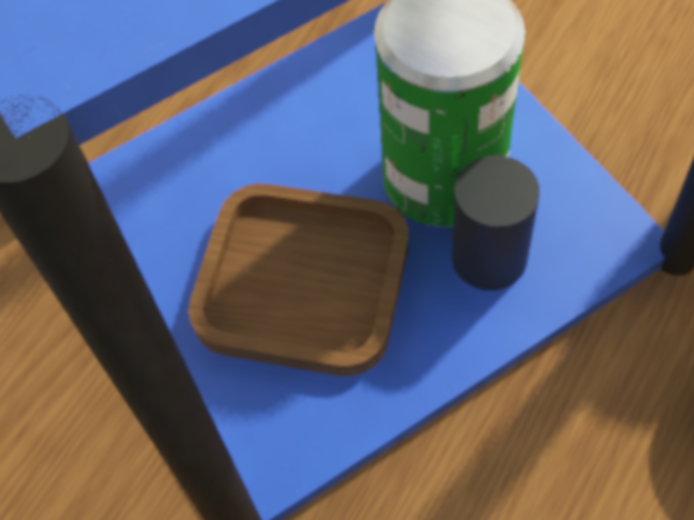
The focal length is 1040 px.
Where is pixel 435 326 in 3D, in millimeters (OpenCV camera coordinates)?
(44, 33, 520)

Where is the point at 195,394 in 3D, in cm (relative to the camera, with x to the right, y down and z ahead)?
(-4.7, 4.2, 32.3)

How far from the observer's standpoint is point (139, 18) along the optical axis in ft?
0.72

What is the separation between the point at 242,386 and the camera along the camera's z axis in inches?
20.13

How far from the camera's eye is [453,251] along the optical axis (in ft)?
1.73

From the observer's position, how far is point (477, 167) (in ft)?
1.60

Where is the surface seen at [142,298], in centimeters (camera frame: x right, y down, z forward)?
(-5.1, 1.0, 26.3)

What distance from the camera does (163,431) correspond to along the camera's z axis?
0.32m

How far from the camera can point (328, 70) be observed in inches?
23.79

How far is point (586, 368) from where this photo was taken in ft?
1.70

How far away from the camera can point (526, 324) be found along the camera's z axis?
51.8 centimetres

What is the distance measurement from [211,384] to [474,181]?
0.530 ft

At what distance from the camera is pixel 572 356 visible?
0.52m
